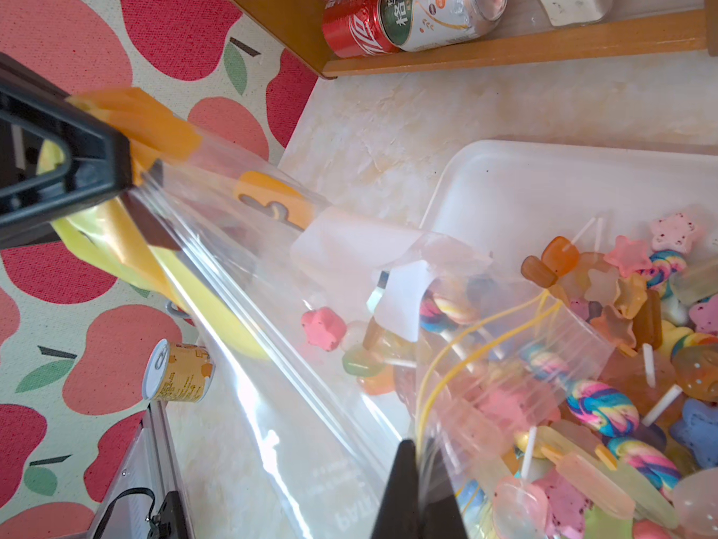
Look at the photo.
Please report the distance between the lens and the spot at pixel (241, 51). About 57.5 centimeters.
Any idea how far the spot at pixel (657, 323) is from the spot at pixel (293, 72)? About 62.3 centimeters.
I'd like to know how much farther the spot at pixel (293, 72) is than the spot at pixel (674, 245) from where the camera is. About 45.1 centimeters.
If I'm looking through this camera, how far away is the spot at pixel (194, 4)? About 53.1 centimeters.
how much farther is the spot at pixel (149, 10) compared to the spot at pixel (657, 323) About 36.5 centimeters.
Can you estimate how far the spot at pixel (674, 245) is from the spot at pixel (194, 4)? About 63.2 centimeters.
